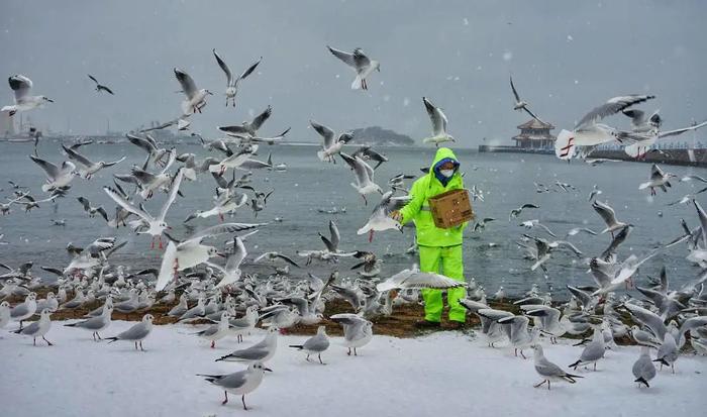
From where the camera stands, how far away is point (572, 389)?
18.3 ft

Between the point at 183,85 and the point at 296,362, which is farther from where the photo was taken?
the point at 183,85

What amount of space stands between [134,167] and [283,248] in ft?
30.7

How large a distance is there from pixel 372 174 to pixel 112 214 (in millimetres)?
22363

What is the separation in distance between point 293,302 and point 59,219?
20403 millimetres

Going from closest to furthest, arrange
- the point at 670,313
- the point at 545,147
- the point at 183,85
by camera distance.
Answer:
the point at 670,313 < the point at 183,85 < the point at 545,147

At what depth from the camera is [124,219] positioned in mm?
12250

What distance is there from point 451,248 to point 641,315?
2.14 m

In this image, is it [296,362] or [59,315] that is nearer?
[296,362]

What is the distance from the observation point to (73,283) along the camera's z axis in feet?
36.1

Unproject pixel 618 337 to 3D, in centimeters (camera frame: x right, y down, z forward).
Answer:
(304, 148, 761)

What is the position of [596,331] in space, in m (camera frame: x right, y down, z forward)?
(2.33, 1.18, 6.36)

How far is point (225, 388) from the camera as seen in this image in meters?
4.93

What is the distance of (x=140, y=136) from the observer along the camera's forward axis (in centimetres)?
1095

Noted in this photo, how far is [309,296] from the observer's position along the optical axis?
8906mm

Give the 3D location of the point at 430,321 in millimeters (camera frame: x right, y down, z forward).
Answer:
(918, 1344, 7875)

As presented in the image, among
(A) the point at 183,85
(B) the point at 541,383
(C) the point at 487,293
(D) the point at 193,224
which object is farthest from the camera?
(D) the point at 193,224

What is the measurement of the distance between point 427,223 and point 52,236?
16310mm

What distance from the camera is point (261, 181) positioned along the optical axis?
5447 centimetres

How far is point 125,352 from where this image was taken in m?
6.43

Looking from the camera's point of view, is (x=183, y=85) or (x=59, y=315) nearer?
(x=59, y=315)

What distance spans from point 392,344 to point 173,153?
4.02 m

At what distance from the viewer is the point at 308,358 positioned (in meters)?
6.29
